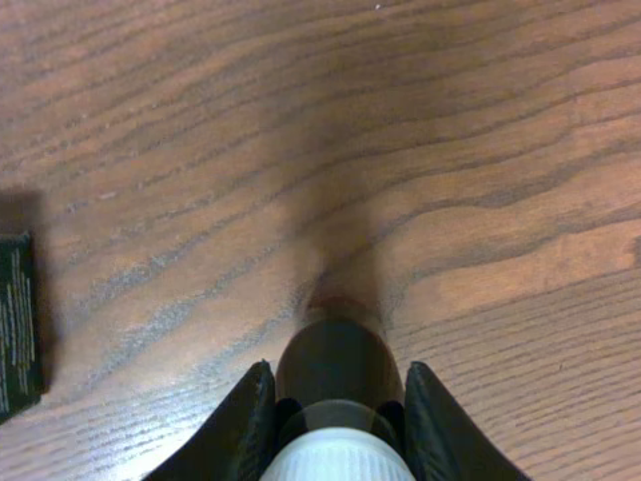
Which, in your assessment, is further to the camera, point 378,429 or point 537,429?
point 537,429

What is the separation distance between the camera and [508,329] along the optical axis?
17.0 centimetres

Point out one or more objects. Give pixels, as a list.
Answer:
- small dark bottle (338, 368)

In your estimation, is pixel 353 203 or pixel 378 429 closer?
pixel 378 429

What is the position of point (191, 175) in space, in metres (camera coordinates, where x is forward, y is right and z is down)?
(0.167, -0.049, -0.025)

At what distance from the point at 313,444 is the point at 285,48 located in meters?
0.144

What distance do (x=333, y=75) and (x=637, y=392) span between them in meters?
0.178

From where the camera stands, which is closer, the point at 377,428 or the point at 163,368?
the point at 377,428

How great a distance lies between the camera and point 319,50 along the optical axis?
0.546 feet

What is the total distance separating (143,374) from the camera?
168mm

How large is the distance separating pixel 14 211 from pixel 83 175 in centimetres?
2.9

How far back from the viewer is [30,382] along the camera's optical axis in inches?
6.24

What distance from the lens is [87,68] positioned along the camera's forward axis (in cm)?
16.5

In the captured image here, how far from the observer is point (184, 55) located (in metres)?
0.166

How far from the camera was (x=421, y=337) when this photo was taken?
0.555ft

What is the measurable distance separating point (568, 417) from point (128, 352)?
17.6cm

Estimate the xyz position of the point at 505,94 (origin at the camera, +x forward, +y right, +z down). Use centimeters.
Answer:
(16.8, 7.4, -5.8)

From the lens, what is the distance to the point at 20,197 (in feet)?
0.544
